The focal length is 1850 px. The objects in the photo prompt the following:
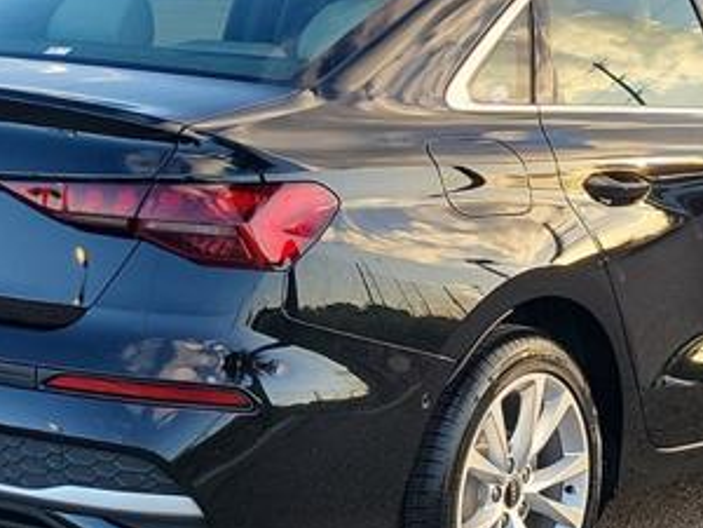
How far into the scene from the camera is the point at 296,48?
4.37 meters

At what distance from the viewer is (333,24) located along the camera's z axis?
4.43 metres

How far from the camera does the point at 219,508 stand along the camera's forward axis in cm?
378

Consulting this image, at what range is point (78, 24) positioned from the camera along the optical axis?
15.4ft

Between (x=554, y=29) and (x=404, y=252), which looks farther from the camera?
(x=554, y=29)

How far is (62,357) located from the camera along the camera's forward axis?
12.3 ft

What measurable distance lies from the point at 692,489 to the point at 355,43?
221cm

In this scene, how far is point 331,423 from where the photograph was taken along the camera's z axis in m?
3.87

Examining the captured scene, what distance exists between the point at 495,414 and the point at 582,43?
1.10 metres

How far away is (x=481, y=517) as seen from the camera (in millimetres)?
4275

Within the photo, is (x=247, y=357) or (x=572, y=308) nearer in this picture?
(x=247, y=357)

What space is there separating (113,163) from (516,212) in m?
1.00

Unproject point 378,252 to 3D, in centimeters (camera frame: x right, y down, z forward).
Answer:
(6, -3, 394)

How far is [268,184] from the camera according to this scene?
380 cm

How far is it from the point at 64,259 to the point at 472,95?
1.14 m

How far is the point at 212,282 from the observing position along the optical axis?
3.73 m

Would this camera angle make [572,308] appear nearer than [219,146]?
No

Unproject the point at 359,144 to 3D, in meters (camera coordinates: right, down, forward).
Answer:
(0.02, -0.26, 4.02)

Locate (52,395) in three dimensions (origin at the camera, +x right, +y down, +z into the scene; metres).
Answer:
(-0.60, 0.27, 3.76)

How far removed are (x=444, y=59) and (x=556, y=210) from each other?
44 centimetres

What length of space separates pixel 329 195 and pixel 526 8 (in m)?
1.04
